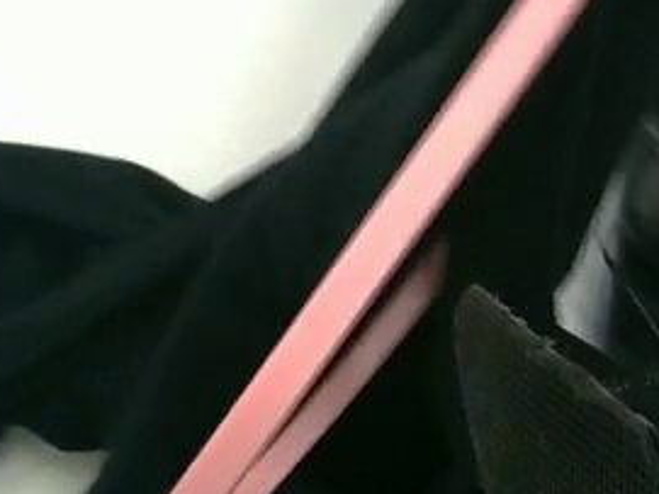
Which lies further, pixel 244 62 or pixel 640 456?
pixel 244 62

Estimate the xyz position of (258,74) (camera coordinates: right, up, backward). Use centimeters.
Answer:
(-4.4, 10.6, -57.9)

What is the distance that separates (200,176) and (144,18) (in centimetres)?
13.5

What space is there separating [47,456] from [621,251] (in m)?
0.31

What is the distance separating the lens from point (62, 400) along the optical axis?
42.1 centimetres

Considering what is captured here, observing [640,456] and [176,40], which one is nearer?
[640,456]

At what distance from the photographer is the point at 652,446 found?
9.1 centimetres

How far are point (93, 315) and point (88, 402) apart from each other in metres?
0.04

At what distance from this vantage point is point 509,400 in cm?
12.4

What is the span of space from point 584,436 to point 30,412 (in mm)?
351

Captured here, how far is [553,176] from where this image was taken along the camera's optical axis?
193mm

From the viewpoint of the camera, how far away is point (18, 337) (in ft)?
1.36

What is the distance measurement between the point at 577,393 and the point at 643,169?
0.41m

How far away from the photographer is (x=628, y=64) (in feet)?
0.58

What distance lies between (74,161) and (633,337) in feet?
0.94

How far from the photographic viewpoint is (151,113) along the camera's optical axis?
0.55 metres

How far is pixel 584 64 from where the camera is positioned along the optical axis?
0.18m

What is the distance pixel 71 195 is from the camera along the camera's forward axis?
432 mm

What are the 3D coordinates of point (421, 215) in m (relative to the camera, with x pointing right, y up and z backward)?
(0.012, 0.005, -0.135)

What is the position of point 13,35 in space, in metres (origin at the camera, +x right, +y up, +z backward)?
(-0.200, 0.134, -0.576)
